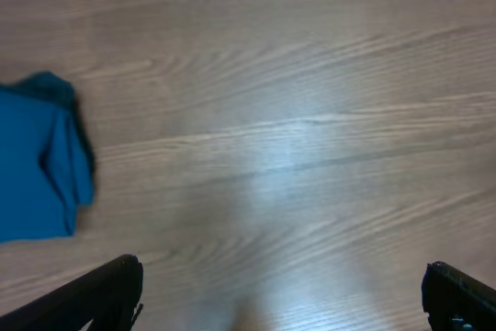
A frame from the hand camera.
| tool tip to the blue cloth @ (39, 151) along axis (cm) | 22.9 |
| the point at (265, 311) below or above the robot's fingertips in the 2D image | below |
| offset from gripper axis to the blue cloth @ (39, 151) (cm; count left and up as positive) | (+27.1, -5.7) |
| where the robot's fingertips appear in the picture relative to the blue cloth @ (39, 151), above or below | below |
